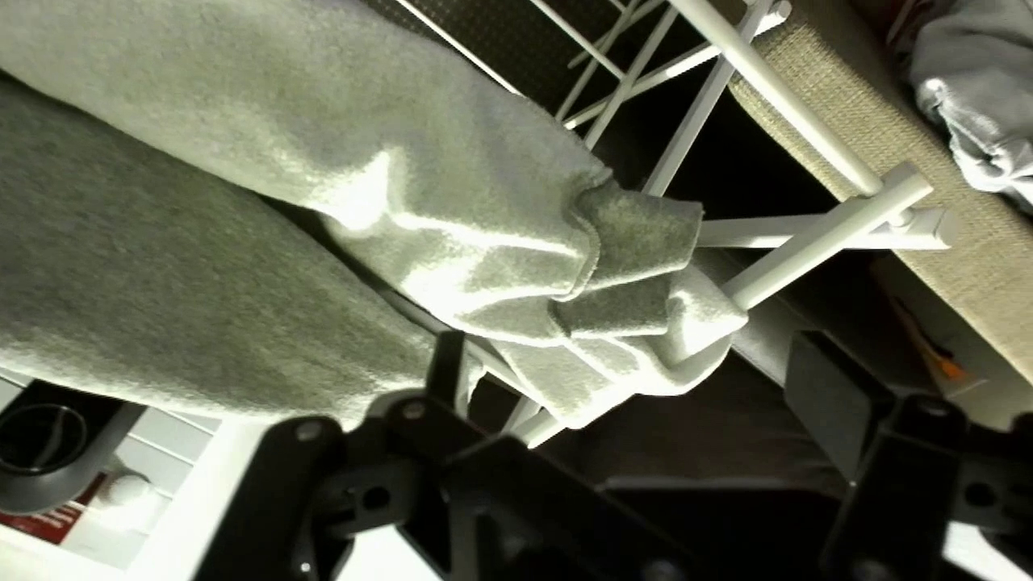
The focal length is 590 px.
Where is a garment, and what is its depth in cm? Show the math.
Position in the image: (307, 102)
Edge pixels: (328, 227), (441, 48)
Size in the image = √((441 − 328)² + (227 − 48)²) = 212 px
True size ≈ 9.7 cm
Depth = focal length × true size ÷ size in the image = 590 × 9.7 ÷ 212 = 27.0 cm
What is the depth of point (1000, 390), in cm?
99.0
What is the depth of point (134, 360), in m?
0.241
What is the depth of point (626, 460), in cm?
124.5
